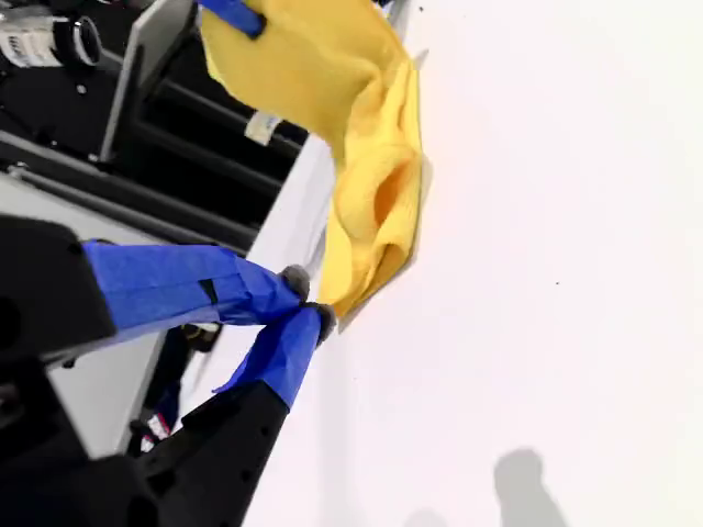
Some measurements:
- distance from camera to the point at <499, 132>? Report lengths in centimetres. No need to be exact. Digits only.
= 24
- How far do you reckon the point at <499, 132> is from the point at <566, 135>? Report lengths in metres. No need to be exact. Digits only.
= 0.05
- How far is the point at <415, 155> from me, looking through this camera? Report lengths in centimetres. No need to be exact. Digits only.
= 31
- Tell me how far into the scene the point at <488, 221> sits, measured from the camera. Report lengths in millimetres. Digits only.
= 217
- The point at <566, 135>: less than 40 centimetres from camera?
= yep
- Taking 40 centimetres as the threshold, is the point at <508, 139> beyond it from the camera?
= nope
